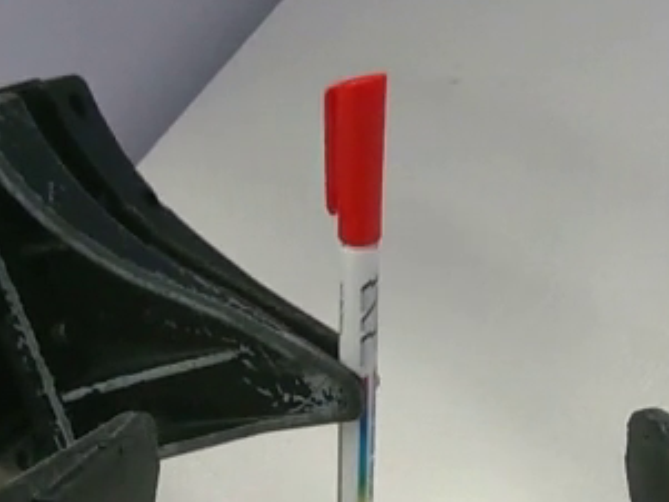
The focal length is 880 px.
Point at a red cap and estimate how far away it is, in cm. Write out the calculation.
Pixel: (354, 103)
Edges: (355, 78), (355, 245)
Apparent size = 245 - 78 = 167 px
Physical size: about 3.9 cm
Distance from the camera = focal length * physical size / apparent size = 880 * 3.9 / 167 = 20.6 cm
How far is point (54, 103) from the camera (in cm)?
22.5
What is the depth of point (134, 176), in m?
0.243
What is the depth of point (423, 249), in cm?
54.4
